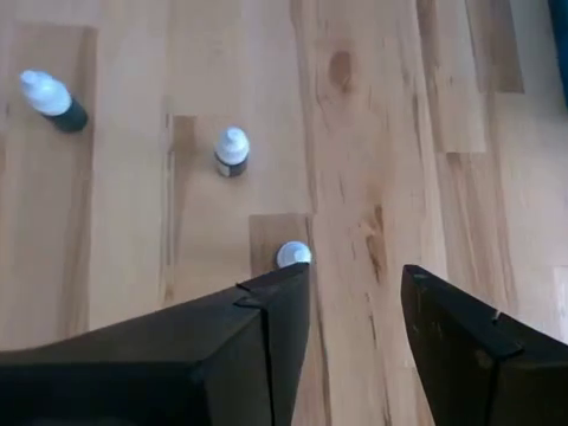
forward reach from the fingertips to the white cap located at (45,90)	9.8 cm
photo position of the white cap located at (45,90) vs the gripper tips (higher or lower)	Higher
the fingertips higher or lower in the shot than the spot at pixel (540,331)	Higher
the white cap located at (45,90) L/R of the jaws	Left
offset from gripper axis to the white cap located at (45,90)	Left 14.6 cm / up 4.7 cm
